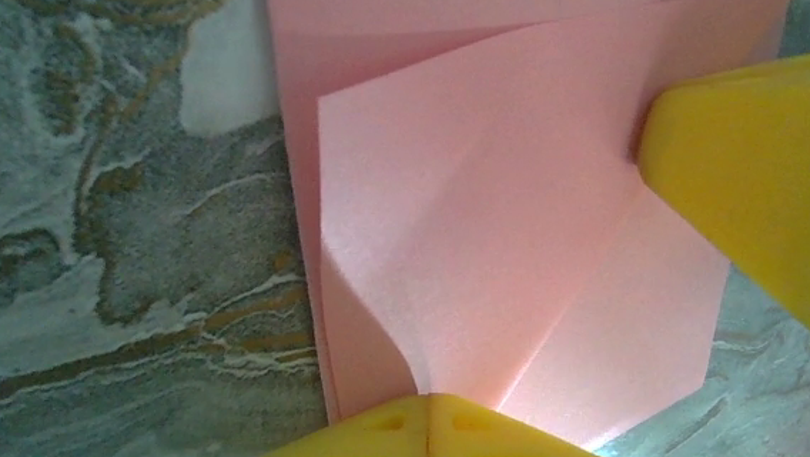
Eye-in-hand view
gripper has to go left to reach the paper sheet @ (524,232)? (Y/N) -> N
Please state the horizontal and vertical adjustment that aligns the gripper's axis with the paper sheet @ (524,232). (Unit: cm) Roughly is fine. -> right: 2, then up: 3
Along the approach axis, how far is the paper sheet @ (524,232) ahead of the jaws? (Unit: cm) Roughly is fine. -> 1
